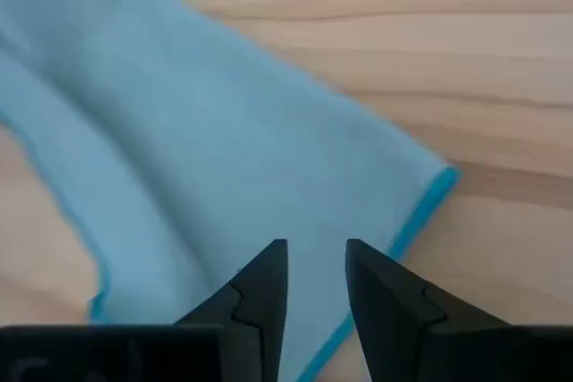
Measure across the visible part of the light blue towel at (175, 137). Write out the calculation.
Actual size ≈ 17.4 cm
Edge pixels: (100, 268), (236, 34)
Apparent size = √((236 − 100)² + (268 − 34)²) = 271 px
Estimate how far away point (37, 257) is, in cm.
25.9
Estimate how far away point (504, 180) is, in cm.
14.5
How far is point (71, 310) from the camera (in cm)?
24.2
